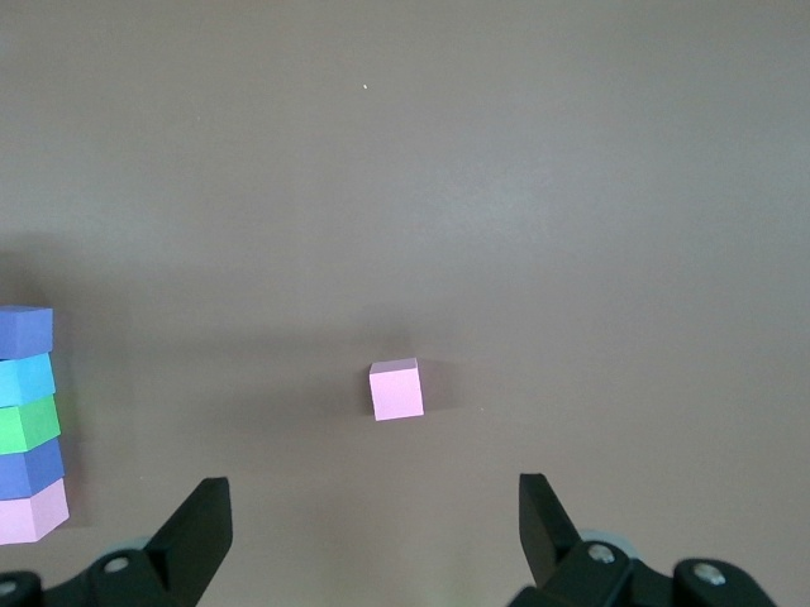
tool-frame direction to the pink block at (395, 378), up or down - down
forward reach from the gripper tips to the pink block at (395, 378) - 43 centimeters
